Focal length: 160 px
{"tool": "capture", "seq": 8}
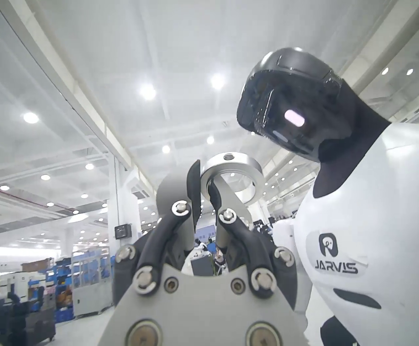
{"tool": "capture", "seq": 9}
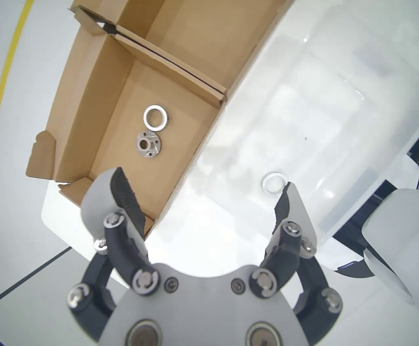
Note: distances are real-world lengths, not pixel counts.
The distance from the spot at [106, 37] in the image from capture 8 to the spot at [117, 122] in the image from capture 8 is 2.3 meters.
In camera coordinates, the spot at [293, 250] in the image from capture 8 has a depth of 0.4 meters.
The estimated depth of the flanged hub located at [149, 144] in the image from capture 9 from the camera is 0.3 meters.
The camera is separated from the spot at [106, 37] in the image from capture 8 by 3.0 meters.
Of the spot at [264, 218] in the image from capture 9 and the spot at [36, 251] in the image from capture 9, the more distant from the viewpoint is the spot at [36, 251] in the image from capture 9.
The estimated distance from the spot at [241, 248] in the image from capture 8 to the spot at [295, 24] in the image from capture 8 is 5.4 meters.
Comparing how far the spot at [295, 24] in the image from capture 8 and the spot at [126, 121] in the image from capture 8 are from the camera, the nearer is the spot at [295, 24] in the image from capture 8.
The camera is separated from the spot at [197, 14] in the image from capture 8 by 3.0 meters.
